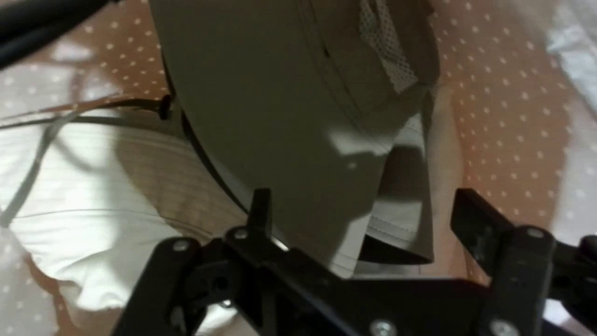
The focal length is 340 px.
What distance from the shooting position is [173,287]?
0.294ft

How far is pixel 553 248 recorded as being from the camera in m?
0.110

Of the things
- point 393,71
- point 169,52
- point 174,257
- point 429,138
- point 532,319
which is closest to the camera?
point 532,319

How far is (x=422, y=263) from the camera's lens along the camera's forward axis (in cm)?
21.9

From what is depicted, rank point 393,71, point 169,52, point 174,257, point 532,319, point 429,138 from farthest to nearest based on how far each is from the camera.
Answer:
point 429,138 > point 393,71 > point 169,52 > point 174,257 > point 532,319

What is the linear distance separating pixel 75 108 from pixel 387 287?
252mm

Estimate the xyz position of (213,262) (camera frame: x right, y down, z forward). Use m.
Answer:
(-0.028, 0.030, 0.110)

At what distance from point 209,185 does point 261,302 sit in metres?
0.159

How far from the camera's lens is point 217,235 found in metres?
0.237

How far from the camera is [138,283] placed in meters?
0.092

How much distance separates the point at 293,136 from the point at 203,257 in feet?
0.362

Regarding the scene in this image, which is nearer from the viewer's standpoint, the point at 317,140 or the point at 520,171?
the point at 317,140

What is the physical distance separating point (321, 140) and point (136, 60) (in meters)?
0.176

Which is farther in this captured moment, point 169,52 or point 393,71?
point 393,71

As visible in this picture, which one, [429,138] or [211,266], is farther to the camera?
[429,138]

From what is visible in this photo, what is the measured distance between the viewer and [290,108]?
0.678ft

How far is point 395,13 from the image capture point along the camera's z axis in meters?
0.219

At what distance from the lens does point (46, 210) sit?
0.219 metres

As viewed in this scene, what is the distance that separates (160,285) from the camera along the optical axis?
0.090 metres

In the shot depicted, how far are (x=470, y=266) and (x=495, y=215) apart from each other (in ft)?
0.701

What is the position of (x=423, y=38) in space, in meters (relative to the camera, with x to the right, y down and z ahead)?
(0.084, -0.090, 0.235)

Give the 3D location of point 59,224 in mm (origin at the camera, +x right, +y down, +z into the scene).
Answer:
(-157, 36, 222)

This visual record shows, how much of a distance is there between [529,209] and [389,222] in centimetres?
11.5
